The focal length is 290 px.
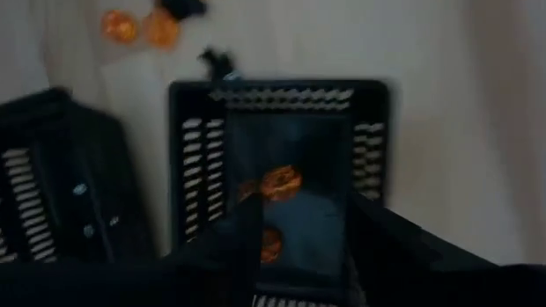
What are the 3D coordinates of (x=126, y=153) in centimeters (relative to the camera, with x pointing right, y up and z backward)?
(-10.9, 0.0, -21.4)

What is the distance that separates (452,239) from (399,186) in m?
0.047

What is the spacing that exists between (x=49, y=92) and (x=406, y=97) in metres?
0.209

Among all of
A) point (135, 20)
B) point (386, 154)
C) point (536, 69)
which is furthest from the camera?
point (135, 20)

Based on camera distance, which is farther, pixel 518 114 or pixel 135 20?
pixel 135 20

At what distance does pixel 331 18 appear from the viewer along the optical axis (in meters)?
0.181

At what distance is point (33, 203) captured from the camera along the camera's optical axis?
22.6cm

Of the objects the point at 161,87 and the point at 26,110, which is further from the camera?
the point at 161,87

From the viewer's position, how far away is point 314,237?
0.643 ft

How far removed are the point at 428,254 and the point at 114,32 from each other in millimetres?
230

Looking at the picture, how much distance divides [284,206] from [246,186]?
0.096 feet

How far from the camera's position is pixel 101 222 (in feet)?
0.551

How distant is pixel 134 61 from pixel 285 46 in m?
0.111

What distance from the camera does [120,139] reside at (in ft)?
0.691

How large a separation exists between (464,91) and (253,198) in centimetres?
15.0

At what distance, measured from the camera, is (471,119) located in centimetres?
17.2

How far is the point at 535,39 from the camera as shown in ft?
0.529

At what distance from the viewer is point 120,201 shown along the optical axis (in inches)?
7.52

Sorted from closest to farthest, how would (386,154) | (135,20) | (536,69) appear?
(386,154) < (536,69) < (135,20)

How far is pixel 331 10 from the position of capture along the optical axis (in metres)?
0.180

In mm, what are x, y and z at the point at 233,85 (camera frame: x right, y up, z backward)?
(-19, 34, -144)

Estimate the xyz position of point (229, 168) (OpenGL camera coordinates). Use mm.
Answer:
(-30, -10, -201)

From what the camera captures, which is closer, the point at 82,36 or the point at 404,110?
the point at 404,110
